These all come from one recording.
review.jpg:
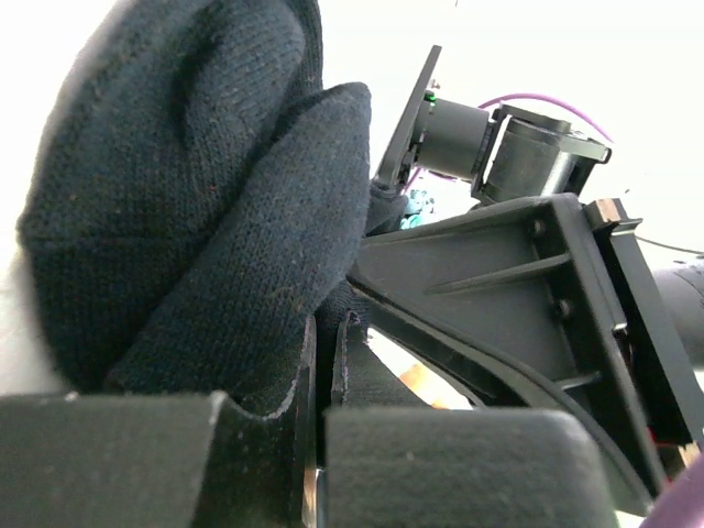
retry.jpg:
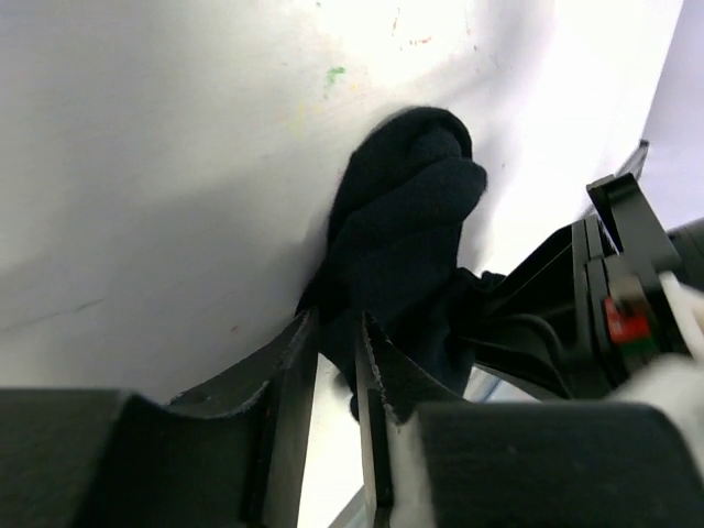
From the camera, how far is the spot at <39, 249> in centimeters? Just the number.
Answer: 8.2
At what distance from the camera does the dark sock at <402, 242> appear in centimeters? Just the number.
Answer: 17.0
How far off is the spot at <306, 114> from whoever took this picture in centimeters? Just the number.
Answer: 12.0
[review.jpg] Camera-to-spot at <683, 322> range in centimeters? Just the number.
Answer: 14.8
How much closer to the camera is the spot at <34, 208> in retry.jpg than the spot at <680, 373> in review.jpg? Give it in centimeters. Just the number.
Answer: 5.2
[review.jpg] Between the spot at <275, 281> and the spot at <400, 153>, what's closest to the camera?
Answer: spot at <275, 281>
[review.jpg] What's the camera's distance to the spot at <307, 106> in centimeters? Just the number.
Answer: 10.8
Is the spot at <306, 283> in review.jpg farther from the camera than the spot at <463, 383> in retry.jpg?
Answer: Nope.
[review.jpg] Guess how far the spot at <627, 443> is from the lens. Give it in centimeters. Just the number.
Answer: 12.5
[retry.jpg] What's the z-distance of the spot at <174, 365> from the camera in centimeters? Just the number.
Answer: 11.6
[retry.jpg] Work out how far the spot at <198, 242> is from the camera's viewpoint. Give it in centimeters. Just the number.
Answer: 10.8
